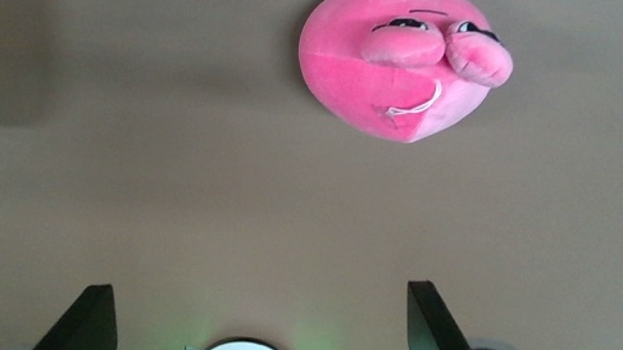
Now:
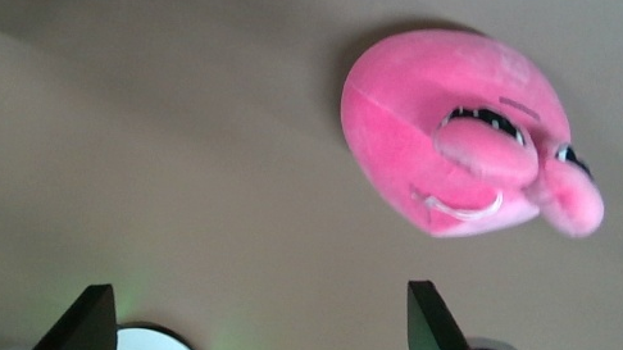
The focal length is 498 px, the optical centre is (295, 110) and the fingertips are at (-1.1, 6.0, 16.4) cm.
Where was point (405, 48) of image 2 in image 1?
[329, 5]
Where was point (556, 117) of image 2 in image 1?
[463, 9]
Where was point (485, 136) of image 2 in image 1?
[393, 33]
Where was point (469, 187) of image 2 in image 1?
[413, 86]
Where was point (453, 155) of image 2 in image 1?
[378, 59]
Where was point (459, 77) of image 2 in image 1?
[374, 8]
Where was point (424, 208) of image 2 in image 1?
[389, 118]
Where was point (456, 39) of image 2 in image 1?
out of view
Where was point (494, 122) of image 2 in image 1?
[401, 24]
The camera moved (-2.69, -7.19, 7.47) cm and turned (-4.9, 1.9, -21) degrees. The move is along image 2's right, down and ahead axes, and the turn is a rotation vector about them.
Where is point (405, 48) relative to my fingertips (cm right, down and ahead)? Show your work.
In image 1: (329, 5)
Lens distortion: small
Without the rotation = (329, 5) rotated by (4.9, -1.9, 21) degrees = (357, -22)
Disparity in y = -22 - 48 = -70 px
Pixels from centre = -22 - 110 = -132 px
Depth = (focal length * move down - pixels from centre * move ahead) / disparity = (498 * (-7.19) - (-132) * 7.47) / (-70) = (-3580.62 - (-986.04)) / (-70) = -2594.58 / (-70) = 37.1 cm
Right of the camera = (x - centre x) * depth / focal length = (405 - 295) * 37.1 / 498 = 8.2 cm
Down from the camera = (y - centre y) * depth / focal length = (48 - 110) * 37.1 / 498 = -4.6 cm
Offset = (right, down, depth) - fingertips = (8.2, -4.6, 37.1) - (-1.1, 6.0, 16.4) = (9.3, -10.6, 20.7) cm
Between the fingers? no
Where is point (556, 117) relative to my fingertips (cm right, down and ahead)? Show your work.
In image 1: (463, 9)
Lens distortion: small
Without the rotation = (463, 9) rotated by (4.9, -1.9, 21) degrees = (480, 31)
Disparity in y = 31 - 117 = -86 px
Pixels from centre = 31 - 110 = -79 px
Depth = (focal length * move down - pixels from centre * move ahead) / disparity = (498 * (-7.19) - (-79) * 7.47) / (-86) = (-3580.62 - (-590.13)) / (-86) = -2990.49 / (-86) = 34.8 cm
Right of the camera ≈ 18.5 cm
Down from the camera ≈ 0.4 cm
Offset = (right, down, depth) - fingertips = (18.5, 0.4, 34.8) - (-1.1, 6.0, 16.4) = (19.6, -5.6, 18.4) cm
Between the fingers? no
